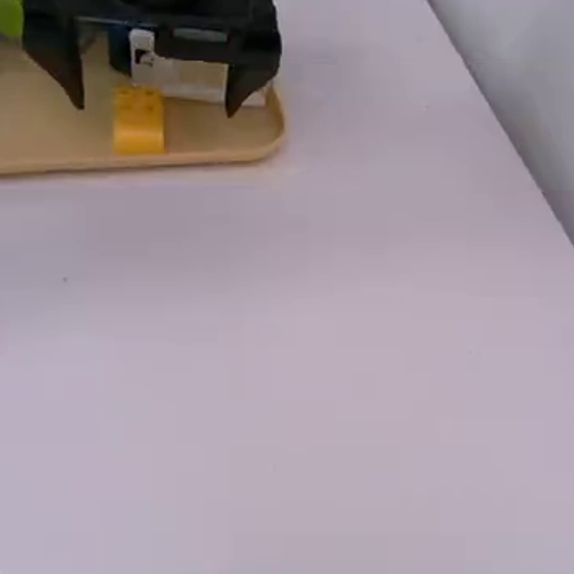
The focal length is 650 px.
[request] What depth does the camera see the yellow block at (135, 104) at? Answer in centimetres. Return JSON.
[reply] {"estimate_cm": 42.8}
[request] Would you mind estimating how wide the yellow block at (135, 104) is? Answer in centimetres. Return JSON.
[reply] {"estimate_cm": 3.2}
